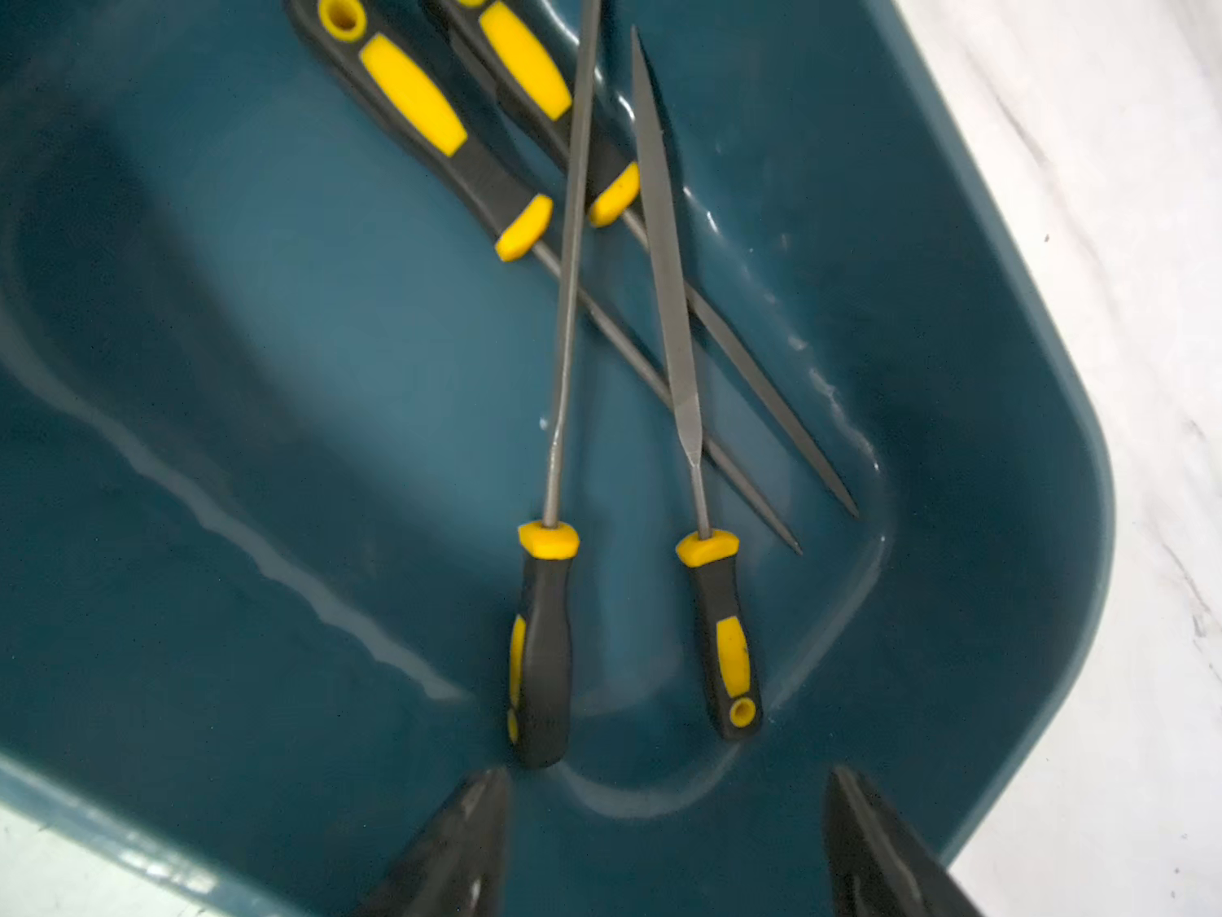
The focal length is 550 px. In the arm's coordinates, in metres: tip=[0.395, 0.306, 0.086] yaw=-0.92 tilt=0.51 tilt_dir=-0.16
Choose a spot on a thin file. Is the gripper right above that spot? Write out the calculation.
Thin file: at (545, 625)
Where the gripper would land: (585, 651)
Error right in the image ≈ -0.013 m
Error up in the image ≈ 0.014 m
Image right, in the arm's axes = (cos(yaw), sin(yaw)) = (cos(-0.92), sin(-0.92)) = (0.606, -0.796)
Image up, in the arm's axes = (-sin(yaw), cos(yaw)) = (0.796, 0.606)
Move = error right × image right + error up × image up = -0.013 × (0.606, -0.796) + 0.014 × (0.796, 0.606) = (0.003, 0.019) m
Goal = tip + move = (0.395, 0.306) + (0.003, 0.019) = (0.398, 0.325) m
Distance to move = √(0.003² + 0.019²) = 0.019 m
Lined up (within 0.02 m)? 0.019 < 0.02, so yes
